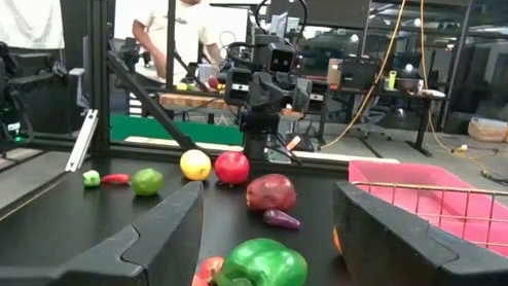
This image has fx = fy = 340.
Operator: What distance lies between the small red tomato at [211, 266] and the tips of the gripper? I need it in millimetres. No need to be exact.
Robot: Approx. 280 mm
Operator: Am I, at my fingertips, closer than 500 mm to the green pepper at [263, 273]? Return a boolean.
Robot: True
